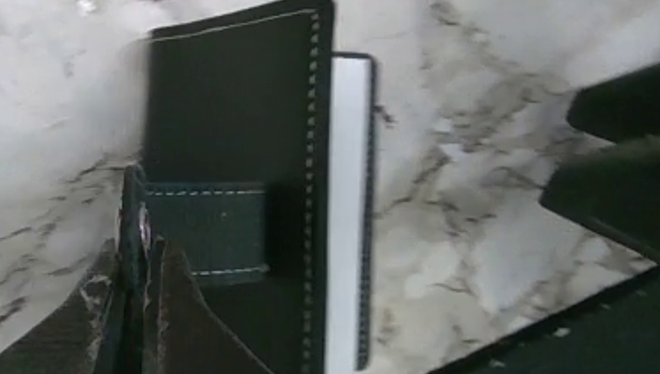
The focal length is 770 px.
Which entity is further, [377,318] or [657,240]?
[377,318]

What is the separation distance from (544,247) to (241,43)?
178mm

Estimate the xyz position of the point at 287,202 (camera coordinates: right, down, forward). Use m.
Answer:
(-0.010, 0.004, 0.174)

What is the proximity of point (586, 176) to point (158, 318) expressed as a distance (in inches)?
6.14

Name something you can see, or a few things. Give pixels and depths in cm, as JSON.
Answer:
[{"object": "card holder", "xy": [239, 109], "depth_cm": 18.4}]

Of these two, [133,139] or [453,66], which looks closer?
[133,139]

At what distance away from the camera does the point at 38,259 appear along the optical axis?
207mm

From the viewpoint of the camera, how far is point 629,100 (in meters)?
0.277

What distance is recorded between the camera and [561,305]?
324 mm

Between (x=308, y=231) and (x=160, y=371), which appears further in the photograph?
(x=308, y=231)

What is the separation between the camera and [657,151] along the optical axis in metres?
0.216

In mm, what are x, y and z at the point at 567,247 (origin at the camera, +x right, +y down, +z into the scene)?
(91, 23, 325)

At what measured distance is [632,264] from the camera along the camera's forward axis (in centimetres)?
34.7

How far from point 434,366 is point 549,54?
0.129m

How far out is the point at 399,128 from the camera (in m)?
0.279

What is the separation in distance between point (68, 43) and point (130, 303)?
12.9cm

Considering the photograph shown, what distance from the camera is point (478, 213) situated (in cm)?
30.0

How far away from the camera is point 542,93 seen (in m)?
0.317
